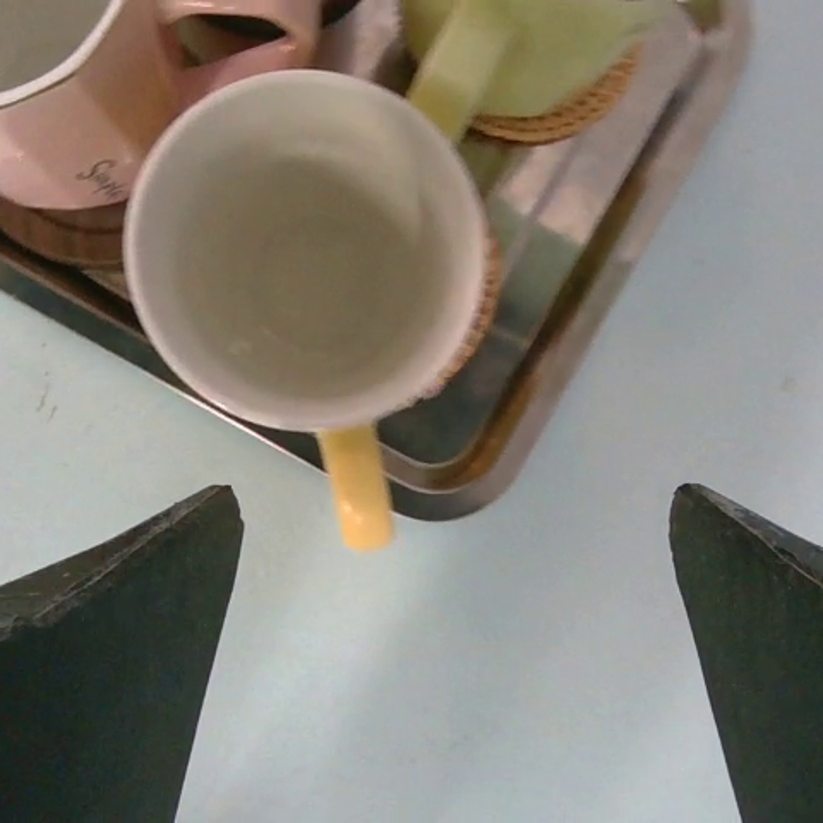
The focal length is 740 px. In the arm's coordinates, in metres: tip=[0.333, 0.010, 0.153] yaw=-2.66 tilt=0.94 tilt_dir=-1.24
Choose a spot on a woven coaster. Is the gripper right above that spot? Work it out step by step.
Woven coaster: pixel (74, 239)
Where the gripper would land: (388, 475)
Error right in the picture ~ -0.109 m
Error up in the picture ~ 0.082 m
Picture right, in the arm's axes = (cos(yaw), sin(yaw)) = (cos(-2.66), sin(-2.66)) = (-0.886, -0.463)
Picture up, in the arm's axes = (-sin(yaw), cos(yaw)) = (0.463, -0.886)
Move = error right * picture right + error up * picture up = -0.109 * (-0.886, -0.463) + 0.082 * (0.463, -0.886) = (0.135, -0.022) m
New position = tip + move = (0.333, 0.010) + (0.135, -0.022) = (0.468, -0.012) m
Distance to move = sqrt(0.135**2 + (-0.022)**2) = 0.137 m
Lined up (within 0.02 m)? 0.137 >= 0.02, so no
